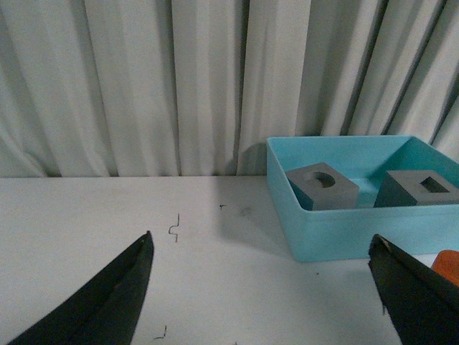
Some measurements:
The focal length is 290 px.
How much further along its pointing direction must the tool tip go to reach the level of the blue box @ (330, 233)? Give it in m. 0.217 m from the fingertips.
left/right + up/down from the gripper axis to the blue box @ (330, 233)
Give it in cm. Move 12.8 cm to the right and 18.9 cm down.
